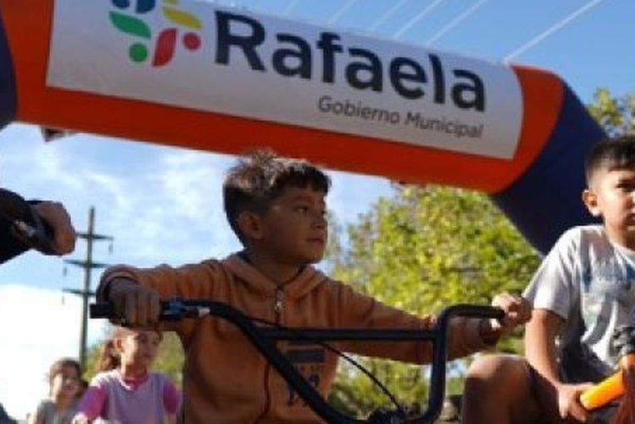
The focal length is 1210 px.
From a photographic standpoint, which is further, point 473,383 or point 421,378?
point 421,378

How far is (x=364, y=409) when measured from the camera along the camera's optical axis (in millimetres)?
18965

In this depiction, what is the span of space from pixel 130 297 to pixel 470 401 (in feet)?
3.93

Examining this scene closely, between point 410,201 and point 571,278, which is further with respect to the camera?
point 410,201

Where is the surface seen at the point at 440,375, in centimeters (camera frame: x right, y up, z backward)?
(27, -36, -267)

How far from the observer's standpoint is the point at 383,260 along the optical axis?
2819 cm

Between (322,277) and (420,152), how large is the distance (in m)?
5.13

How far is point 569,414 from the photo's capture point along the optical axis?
3.26 metres

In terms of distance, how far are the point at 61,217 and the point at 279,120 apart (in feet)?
17.9

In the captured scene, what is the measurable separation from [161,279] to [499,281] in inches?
750

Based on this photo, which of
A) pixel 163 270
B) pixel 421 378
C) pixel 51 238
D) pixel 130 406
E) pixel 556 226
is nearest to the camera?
pixel 51 238

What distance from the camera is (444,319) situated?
2.76 meters

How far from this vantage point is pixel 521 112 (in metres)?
8.69

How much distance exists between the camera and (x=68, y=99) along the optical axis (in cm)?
750

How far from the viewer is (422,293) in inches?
928

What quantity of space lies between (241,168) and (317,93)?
4.61 m

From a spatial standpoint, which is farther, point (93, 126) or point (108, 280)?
point (93, 126)

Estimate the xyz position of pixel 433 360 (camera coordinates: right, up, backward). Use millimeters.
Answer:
(263, -337, -2740)

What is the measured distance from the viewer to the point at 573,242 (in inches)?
150

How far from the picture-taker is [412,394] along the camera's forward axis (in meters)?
32.8

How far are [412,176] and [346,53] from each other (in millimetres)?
1076

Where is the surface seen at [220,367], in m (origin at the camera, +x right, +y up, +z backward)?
(-0.26, -0.42, -3.24)

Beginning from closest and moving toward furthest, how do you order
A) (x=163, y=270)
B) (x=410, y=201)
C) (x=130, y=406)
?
(x=163, y=270) < (x=130, y=406) < (x=410, y=201)
